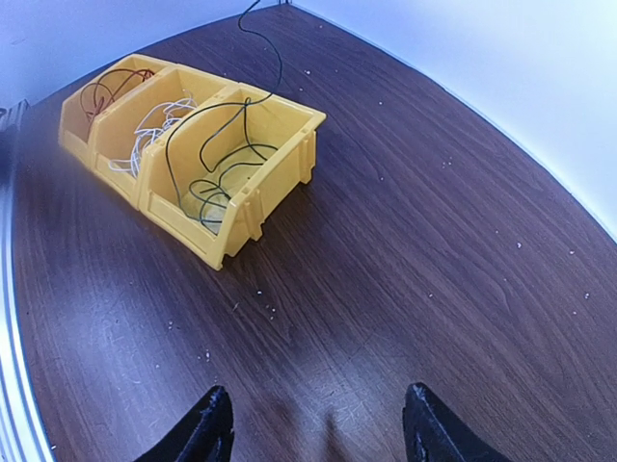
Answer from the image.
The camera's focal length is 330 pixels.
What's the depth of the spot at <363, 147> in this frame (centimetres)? 40.3 cm
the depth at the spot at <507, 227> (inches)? 13.4 in
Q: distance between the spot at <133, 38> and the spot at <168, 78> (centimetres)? 41.3 cm
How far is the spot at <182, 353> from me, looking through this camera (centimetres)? 26.2 cm
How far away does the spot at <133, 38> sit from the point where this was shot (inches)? 23.7 in
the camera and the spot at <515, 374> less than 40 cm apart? Yes
